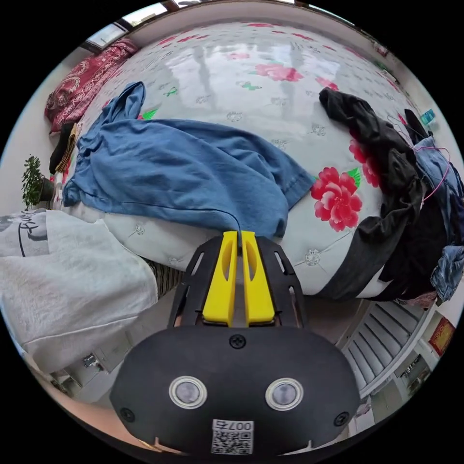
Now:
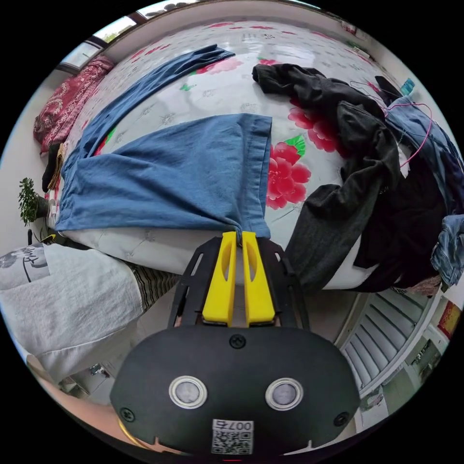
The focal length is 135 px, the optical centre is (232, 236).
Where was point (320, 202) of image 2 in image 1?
[368, 230]
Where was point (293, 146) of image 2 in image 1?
[352, 178]
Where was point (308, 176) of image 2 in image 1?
[360, 206]
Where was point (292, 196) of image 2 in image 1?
[349, 222]
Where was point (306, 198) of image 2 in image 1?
[358, 224]
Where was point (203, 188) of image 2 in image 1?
[285, 203]
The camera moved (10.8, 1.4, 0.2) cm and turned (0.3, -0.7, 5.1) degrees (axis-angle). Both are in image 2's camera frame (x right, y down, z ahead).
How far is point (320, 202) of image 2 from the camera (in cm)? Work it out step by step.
Same point in image 1: (368, 230)
Lens distortion: too large to triangulate
Depth: about 14.7 cm
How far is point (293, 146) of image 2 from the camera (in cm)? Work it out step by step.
Same point in image 1: (352, 178)
Lens distortion: too large to triangulate
Depth: about 15.8 cm
